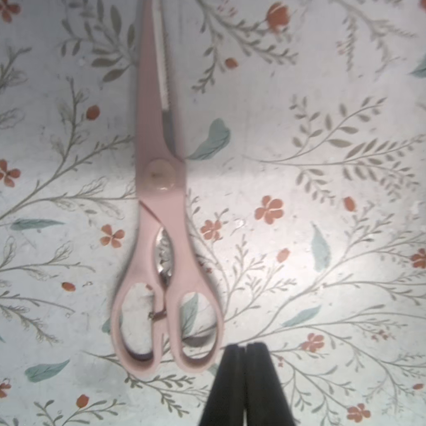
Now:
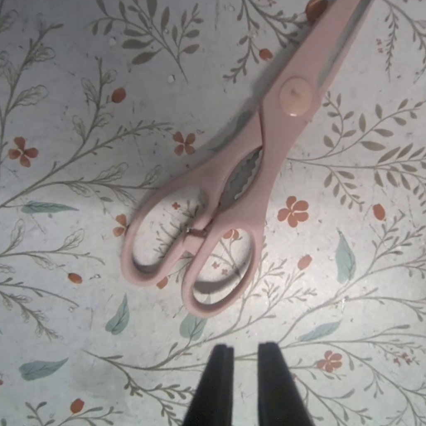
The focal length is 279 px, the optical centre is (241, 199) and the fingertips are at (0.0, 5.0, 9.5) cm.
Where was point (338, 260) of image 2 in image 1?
[314, 251]
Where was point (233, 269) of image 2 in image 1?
[217, 267]
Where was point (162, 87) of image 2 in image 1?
[134, 102]
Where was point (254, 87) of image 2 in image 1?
[224, 95]
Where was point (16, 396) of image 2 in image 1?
[24, 397]
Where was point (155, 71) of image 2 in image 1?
[125, 87]
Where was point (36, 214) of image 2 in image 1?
[25, 230]
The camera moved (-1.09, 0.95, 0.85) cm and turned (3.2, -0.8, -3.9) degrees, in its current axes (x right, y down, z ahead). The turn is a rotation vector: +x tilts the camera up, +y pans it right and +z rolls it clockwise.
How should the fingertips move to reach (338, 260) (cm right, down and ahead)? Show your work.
Same point in image 1: (314, 251)
Lens distortion: small
Without the rotation = (314, 251) rotated by (-3.2, 0.8, 3.9) degrees = (315, 273)
Parallax in x = 315 − 338 = -23 px
Pixels from centre = 315 − 241 = 74 px
Depth = (focal length × move right − pixels from centre × move ahead) ÷ parallax = (279 × (-1.09) − 74 × 0.85) ÷ (-23) = (-304.11 − 62.9) ÷ (-23) = -367.01 ÷ (-23) = 16.0 cm
Right of the camera ≈ 5.6 cm
Down from the camera ≈ 3.3 cm
Offset = (right, down, depth) − fingertips = (5.6, 3.3, 16.0) − (0.0, 5.0, 9.5) = (5.6, -1.7, 6.5) cm
Between the fingers? no
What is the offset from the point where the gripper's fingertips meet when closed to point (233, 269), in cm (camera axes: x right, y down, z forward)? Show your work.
Same point in image 1: (217, 267)
Lens distortion: small
Without the rotation = (217, 267) rotated by (-3.2, 0.8, 3.9) degrees = (215, 282)
Parallax in x = 215 − 233 = -18 px
Pixels from centre = 215 − 241 = -26 px
Depth = (focal length × move right − pixels from centre × move ahead) ÷ parallax = (279 × (-1.09) − (-26) × 0.85) ÷ (-18) = (-304.11 − (-22.1)) ÷ (-18) = -282.01 ÷ (-18) = 15.7 cm
Right of the camera ≈ -0.5 cm
Down from the camera ≈ 3.7 cm
Offset = (right, down, depth) − fingertips = (-0.5, 3.7, 15.7) − (0.0, 5.0, 9.5) = (-0.5, -1.3, 6.2) cm
Between the fingers? no
